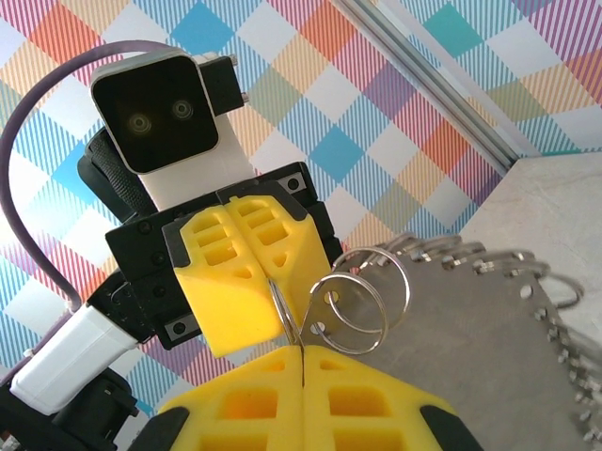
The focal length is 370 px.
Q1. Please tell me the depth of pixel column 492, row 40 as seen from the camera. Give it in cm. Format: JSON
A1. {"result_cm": 59.5}

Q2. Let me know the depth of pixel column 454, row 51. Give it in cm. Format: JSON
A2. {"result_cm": 67.1}

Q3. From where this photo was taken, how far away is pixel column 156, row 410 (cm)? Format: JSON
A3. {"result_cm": 76.8}

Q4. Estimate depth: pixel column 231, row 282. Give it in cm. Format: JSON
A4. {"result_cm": 11.0}

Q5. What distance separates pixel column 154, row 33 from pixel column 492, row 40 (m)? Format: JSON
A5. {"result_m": 0.595}

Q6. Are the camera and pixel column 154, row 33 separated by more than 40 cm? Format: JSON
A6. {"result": true}

